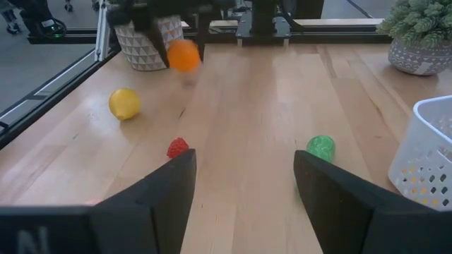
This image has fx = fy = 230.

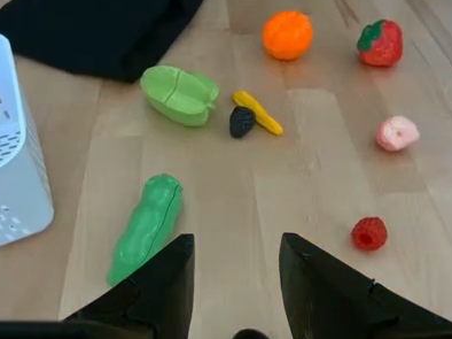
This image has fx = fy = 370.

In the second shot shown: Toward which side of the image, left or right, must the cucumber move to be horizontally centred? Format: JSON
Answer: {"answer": "right"}
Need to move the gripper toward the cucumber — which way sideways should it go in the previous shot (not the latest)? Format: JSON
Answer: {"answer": "right"}
